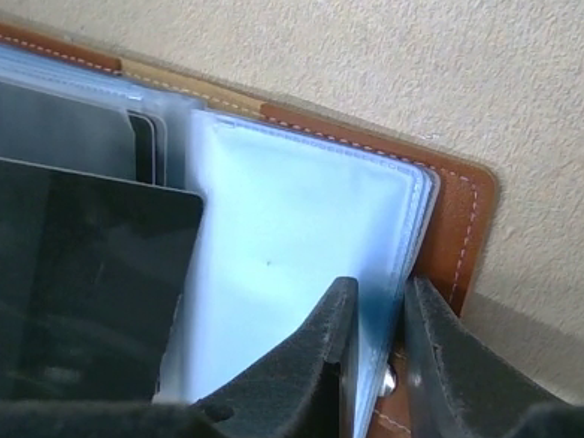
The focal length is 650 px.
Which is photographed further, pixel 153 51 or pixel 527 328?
pixel 153 51

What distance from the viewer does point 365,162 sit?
147 millimetres

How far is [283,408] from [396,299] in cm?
7.9

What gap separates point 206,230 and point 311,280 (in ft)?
0.099

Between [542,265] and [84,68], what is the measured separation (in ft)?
0.413

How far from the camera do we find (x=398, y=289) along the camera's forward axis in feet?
0.492

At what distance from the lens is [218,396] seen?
0.084 meters

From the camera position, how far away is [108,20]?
0.577ft

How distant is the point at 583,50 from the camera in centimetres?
11.8

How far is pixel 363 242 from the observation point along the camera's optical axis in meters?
0.152

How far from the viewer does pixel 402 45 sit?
5.37 inches

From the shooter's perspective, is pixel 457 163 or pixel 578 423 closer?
pixel 578 423

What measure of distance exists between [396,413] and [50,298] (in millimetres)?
90

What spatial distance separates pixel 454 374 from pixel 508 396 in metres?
0.010

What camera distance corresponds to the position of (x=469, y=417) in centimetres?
6.9

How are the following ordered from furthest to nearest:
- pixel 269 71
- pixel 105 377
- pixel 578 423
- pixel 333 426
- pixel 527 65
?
1. pixel 105 377
2. pixel 269 71
3. pixel 527 65
4. pixel 333 426
5. pixel 578 423

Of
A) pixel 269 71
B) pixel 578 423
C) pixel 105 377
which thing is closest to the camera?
pixel 578 423

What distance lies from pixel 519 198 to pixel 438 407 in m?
0.071

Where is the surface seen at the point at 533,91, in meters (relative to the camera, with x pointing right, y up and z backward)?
(0.049, 0.026, -0.125)

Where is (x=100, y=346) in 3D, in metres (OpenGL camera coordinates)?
(-0.048, -0.032, -0.173)

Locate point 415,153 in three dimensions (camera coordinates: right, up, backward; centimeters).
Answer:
(2.8, 1.5, -14.2)

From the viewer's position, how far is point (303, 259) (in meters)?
0.160

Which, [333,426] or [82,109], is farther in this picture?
[82,109]
